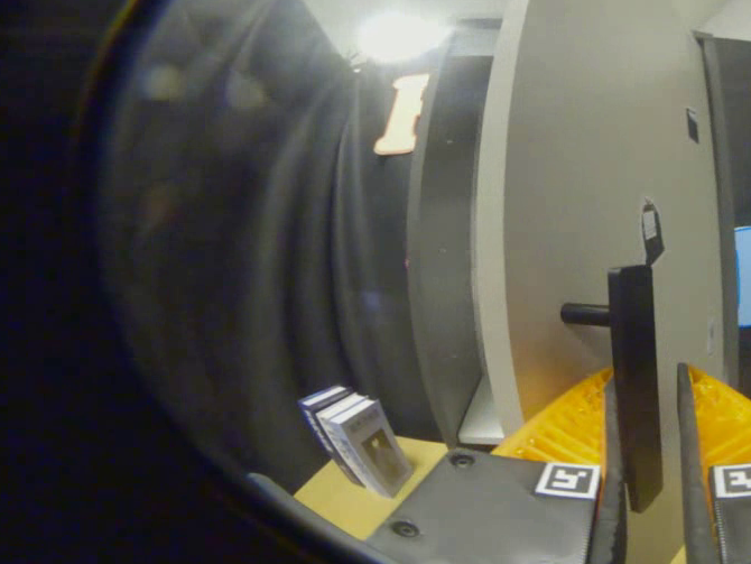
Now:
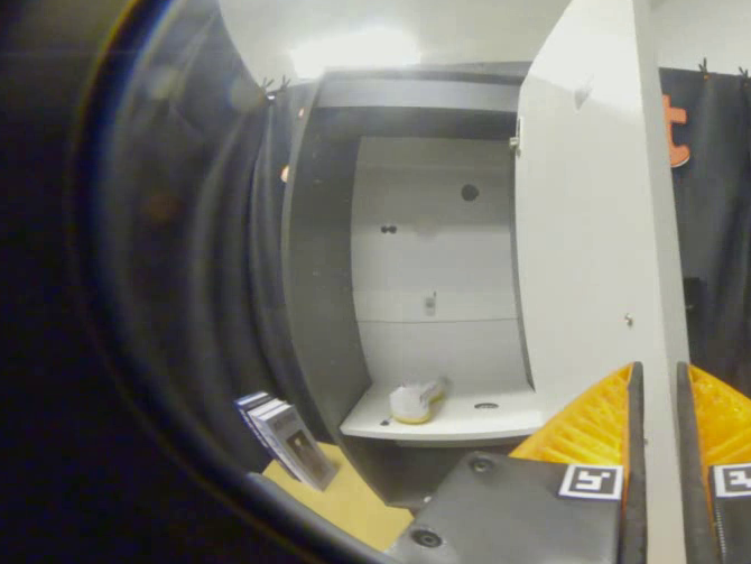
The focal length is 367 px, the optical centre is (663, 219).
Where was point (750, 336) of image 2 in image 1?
out of view
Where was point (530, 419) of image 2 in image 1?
hidden
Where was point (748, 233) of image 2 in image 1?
out of view
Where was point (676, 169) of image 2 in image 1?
out of view
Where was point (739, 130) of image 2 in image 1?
out of view
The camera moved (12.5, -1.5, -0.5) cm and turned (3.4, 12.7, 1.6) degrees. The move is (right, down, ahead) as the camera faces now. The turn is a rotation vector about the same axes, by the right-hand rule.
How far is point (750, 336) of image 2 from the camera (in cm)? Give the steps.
Same point in image 1: out of view, so can't triangulate
Estimated depth ~ 106.7 cm
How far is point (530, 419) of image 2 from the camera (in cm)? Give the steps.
Same point in image 1: hidden, so can't triangulate
Estimated depth ~ 42.4 cm
